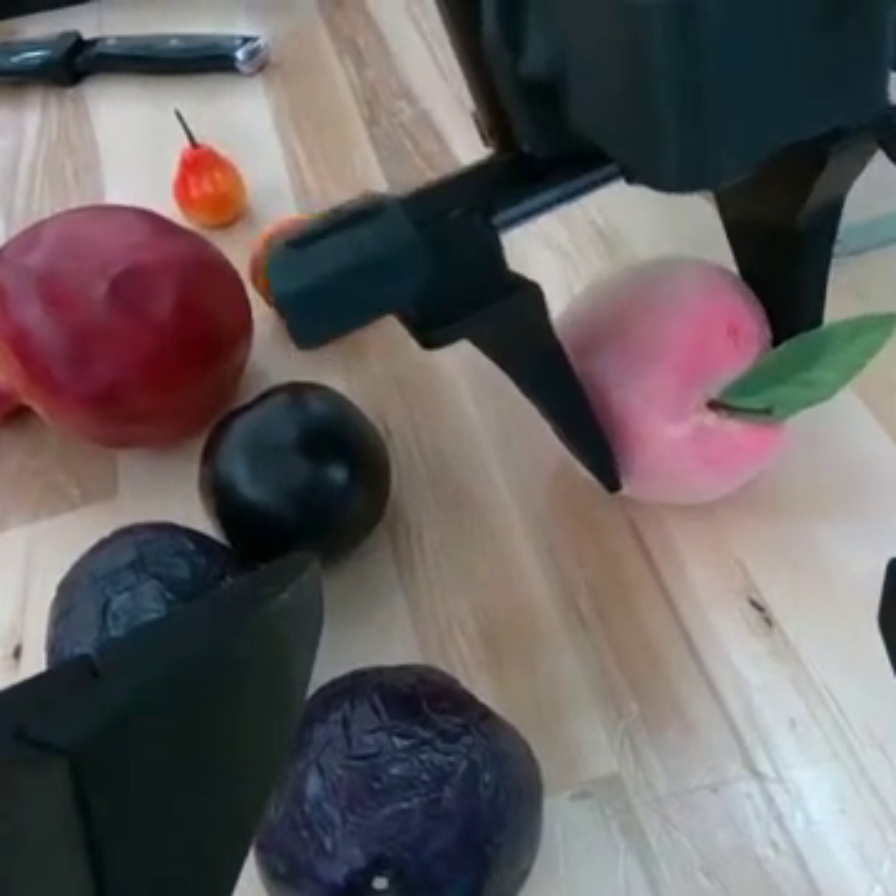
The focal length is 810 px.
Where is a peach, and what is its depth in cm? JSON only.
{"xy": [665, 382], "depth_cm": 21.9}
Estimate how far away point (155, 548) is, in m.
0.210
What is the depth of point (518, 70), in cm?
16.9
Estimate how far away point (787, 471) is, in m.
0.275
